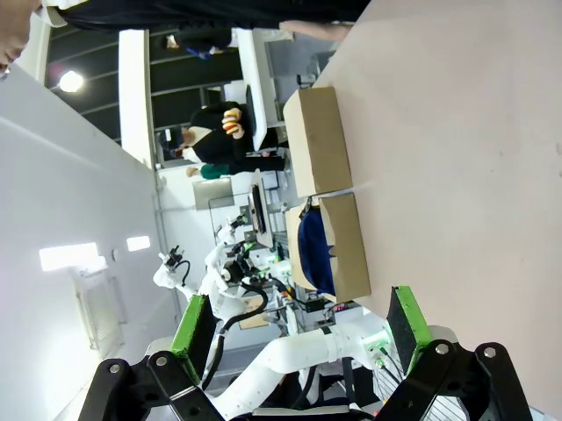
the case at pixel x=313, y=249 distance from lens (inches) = 30
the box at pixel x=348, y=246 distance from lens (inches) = 27
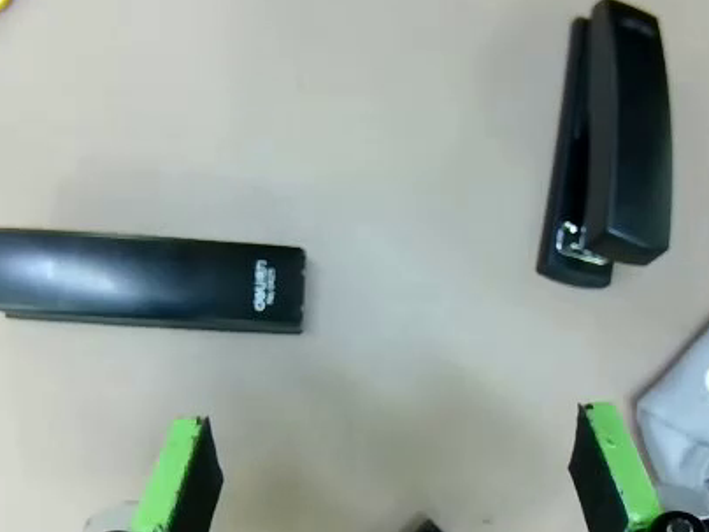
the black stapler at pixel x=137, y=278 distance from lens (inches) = 8
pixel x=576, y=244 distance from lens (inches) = 10
